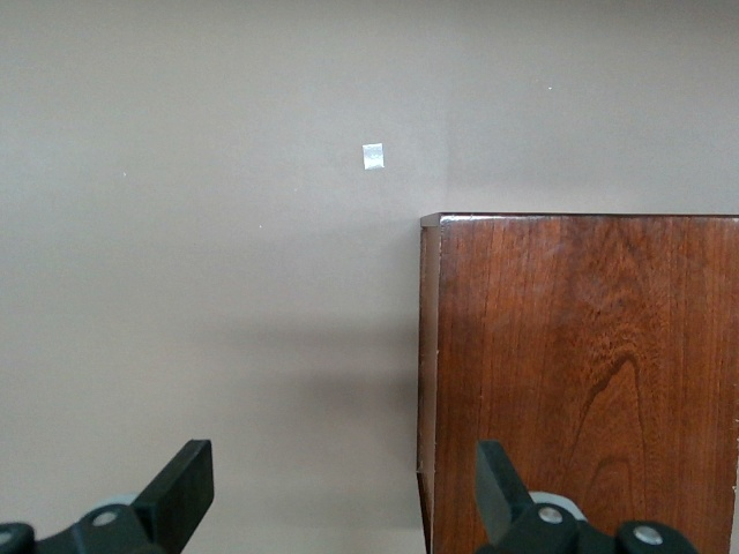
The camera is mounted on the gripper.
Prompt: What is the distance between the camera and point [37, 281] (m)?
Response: 0.580 meters

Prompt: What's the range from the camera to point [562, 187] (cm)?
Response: 55.3 centimeters

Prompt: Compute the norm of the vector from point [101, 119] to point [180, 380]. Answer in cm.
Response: 34.6 centimeters

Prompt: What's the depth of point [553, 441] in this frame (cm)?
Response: 37.3 centimeters

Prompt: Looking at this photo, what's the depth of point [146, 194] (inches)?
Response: 22.2 inches

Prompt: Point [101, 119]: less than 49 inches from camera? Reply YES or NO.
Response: YES

